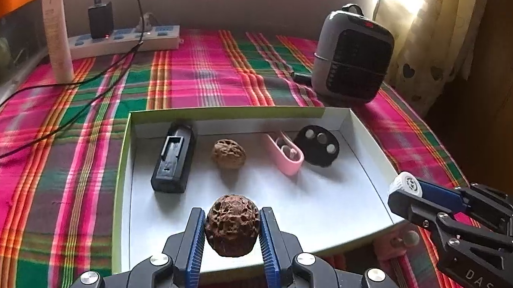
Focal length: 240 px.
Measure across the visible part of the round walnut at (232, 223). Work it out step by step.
Real size ≈ 3.1 cm
Edges: (232, 194), (232, 257)
Size in the image = 257 − 194 = 63 px
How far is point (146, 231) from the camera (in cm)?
16.1
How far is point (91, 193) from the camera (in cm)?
17.5
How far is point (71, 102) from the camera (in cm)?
25.5
